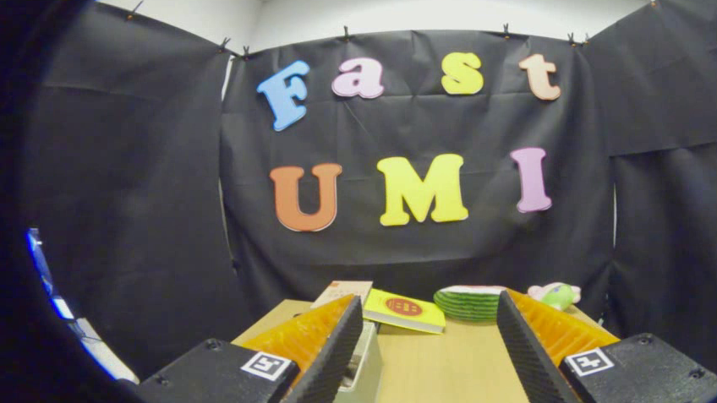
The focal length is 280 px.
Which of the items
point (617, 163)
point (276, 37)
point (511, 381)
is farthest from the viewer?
point (276, 37)

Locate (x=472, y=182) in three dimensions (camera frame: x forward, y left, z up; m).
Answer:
(1.030, -0.447, 0.085)

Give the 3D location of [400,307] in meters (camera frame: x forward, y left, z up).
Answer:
(0.820, -0.117, -0.391)

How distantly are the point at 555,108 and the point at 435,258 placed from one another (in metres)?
0.93

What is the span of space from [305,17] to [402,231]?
1.45 m

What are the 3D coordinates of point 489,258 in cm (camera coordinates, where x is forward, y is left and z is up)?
(100.5, -51.8, -27.0)

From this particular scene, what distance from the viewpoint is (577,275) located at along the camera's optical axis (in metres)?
0.91

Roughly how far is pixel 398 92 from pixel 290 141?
0.52m

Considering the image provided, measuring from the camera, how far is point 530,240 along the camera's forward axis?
0.98 meters

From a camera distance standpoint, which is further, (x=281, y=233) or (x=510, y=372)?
(x=281, y=233)

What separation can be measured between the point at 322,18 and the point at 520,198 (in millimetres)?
1486

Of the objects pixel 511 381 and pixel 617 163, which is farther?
pixel 617 163

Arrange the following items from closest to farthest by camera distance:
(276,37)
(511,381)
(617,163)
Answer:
(511,381) < (617,163) < (276,37)

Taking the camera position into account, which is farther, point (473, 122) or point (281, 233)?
point (281, 233)

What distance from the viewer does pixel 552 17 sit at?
92.1 centimetres

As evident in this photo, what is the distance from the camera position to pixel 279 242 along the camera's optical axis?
1.16 m

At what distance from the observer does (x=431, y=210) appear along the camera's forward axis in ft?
3.49

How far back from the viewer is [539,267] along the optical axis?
96.5 centimetres

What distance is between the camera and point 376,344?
0.58m

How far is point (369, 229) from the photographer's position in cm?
110.2

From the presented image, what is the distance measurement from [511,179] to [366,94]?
2.419ft

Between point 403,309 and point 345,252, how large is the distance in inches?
15.36

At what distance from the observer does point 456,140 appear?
1043 millimetres
